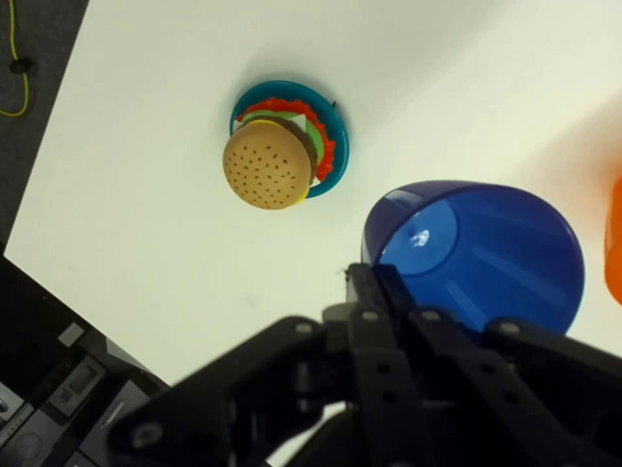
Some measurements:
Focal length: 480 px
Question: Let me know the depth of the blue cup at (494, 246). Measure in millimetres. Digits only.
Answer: 201

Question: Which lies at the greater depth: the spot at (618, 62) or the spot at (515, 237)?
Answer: spot at (618, 62)

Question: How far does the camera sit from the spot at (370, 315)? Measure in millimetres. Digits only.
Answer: 128

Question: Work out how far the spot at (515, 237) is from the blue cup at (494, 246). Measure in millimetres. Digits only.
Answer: 11

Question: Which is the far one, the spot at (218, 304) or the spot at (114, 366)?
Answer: spot at (114, 366)

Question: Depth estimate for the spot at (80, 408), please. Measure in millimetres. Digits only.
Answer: 2248

